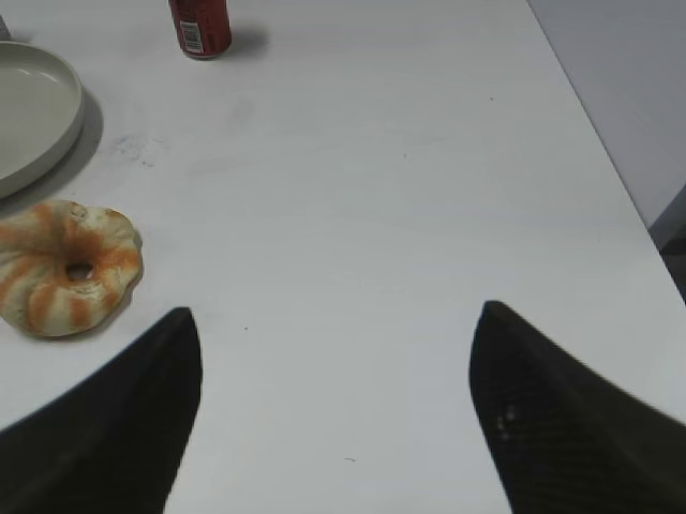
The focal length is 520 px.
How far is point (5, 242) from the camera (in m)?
0.363
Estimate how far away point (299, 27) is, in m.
0.582
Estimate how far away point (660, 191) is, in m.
0.391
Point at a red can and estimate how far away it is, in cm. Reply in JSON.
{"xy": [200, 26], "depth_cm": 52.5}
